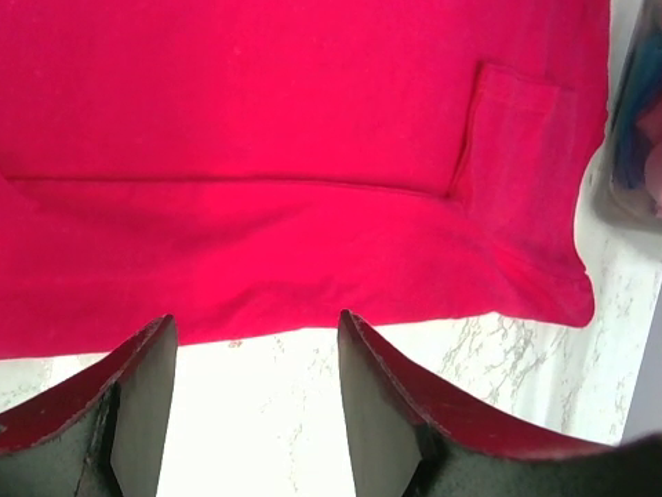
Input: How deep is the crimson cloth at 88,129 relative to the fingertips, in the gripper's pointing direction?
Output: 13.7 centimeters
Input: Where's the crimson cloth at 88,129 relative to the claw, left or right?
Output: left
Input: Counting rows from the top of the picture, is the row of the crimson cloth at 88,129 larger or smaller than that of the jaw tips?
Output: smaller
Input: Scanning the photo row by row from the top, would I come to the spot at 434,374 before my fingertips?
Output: no
